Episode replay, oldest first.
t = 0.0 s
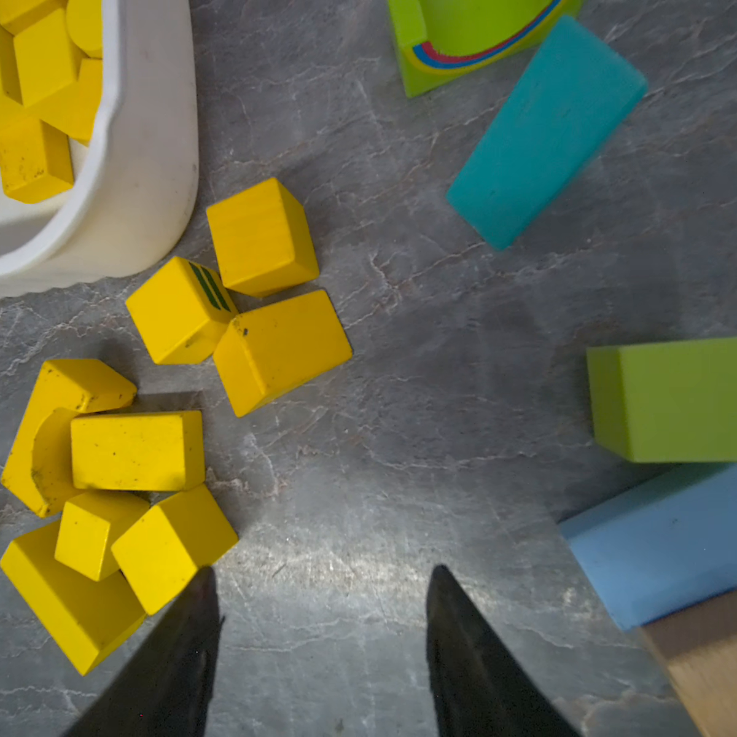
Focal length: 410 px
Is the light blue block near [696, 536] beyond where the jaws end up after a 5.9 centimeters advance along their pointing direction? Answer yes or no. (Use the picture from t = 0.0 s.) no
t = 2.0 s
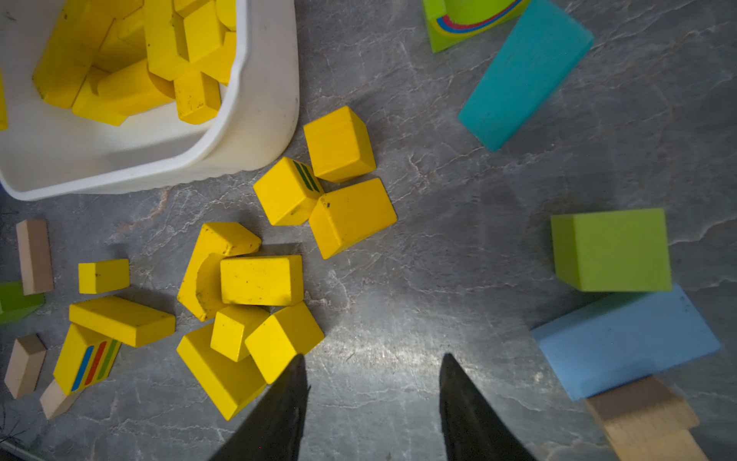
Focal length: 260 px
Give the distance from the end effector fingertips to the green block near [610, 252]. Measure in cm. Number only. 10.5
